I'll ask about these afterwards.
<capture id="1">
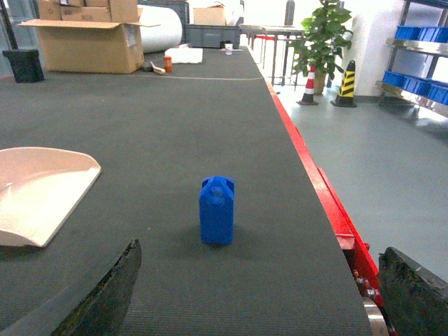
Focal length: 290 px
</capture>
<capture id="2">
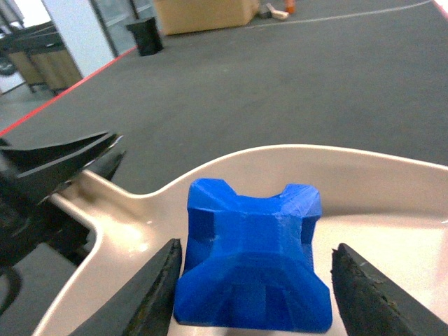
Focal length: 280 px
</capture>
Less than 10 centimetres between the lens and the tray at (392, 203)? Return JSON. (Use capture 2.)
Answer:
{"value": false}
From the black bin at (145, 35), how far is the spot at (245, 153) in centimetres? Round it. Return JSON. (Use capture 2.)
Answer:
{"value_cm": 133}
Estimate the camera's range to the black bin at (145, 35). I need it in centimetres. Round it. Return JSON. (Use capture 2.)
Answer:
{"value_cm": 130}
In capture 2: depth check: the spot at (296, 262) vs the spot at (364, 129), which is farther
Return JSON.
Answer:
{"value": "spot at (364, 129)"}
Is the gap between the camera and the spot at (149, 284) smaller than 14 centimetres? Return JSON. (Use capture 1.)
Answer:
{"value": false}
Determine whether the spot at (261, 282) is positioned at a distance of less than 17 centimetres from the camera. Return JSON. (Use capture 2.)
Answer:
{"value": true}
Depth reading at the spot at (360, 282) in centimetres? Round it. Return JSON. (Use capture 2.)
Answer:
{"value_cm": 8}
